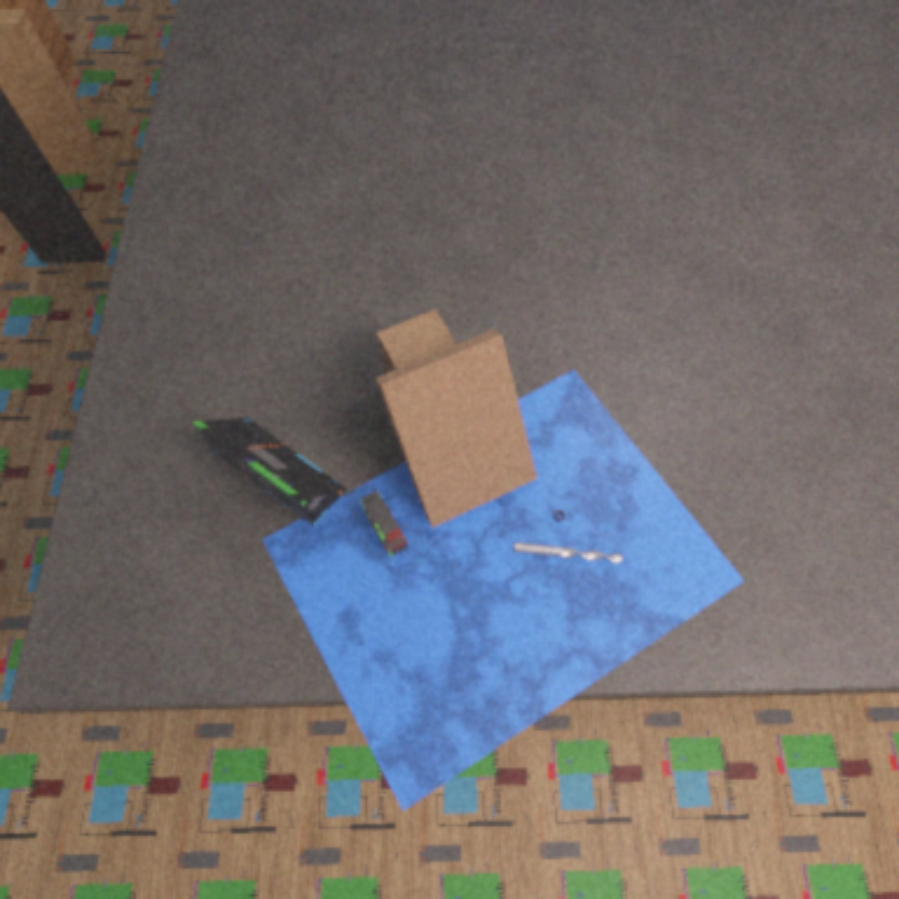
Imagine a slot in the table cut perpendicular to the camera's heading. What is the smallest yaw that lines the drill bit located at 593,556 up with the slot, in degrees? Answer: About 7 deg.
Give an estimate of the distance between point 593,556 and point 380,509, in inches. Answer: About 7.6 inches.
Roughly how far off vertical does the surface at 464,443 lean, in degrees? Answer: About 35 deg.
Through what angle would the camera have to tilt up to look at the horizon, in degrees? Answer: About 64 deg.
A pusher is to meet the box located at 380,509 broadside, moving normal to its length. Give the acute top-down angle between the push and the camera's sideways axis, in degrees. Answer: About 28 deg.
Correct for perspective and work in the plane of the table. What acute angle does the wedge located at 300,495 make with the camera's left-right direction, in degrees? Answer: About 37 deg.
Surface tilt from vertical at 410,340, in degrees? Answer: About 90 deg.
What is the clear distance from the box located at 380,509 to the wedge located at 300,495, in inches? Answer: About 0.9 inches.
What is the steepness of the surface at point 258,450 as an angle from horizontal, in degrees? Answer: About 51 deg.
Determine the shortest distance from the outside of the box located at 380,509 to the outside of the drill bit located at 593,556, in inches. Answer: About 3.7 inches.
